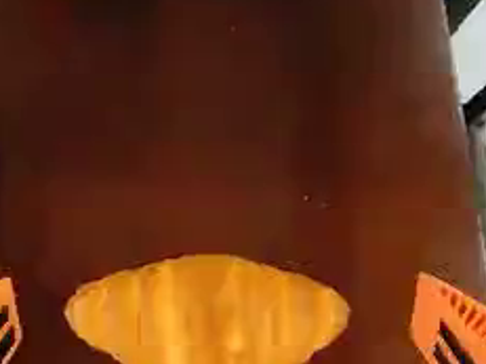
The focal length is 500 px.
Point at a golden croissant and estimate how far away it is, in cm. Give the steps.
Position in the image: (207, 325)
Edges: (83, 287), (312, 353)
Span in pixels = √((312 − 83)² + (353 − 287)²) = 238 px
Physical span ≈ 12.0 cm
Depth = focal length × physical span ÷ span in pixels = 500 × 12.0 ÷ 238 = 25.2 cm
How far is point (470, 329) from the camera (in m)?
0.144
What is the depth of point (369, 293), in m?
0.287
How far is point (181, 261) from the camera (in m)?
0.259
